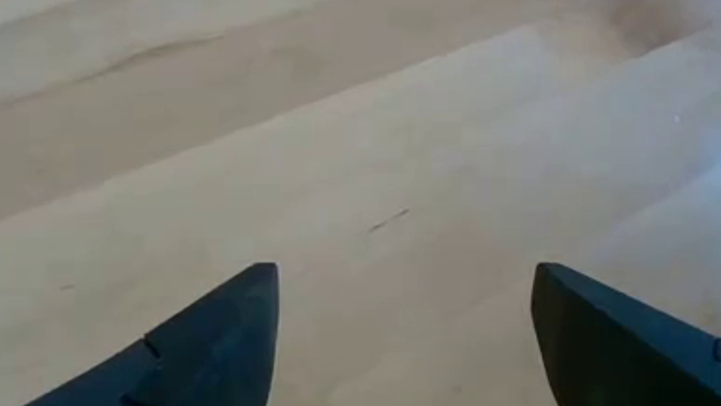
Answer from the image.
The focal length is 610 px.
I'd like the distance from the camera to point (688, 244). 417 mm
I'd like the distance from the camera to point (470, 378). 348 mm
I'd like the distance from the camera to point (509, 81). 369 mm
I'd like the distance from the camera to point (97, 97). 280 mm
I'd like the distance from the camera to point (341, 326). 320 mm
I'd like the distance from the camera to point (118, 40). 284 mm
